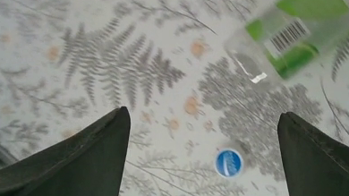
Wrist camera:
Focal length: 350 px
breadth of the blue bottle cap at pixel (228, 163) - 2.5 centimetres.
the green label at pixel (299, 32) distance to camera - 27.1 centimetres.
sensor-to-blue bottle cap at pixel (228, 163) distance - 32.3 centimetres.
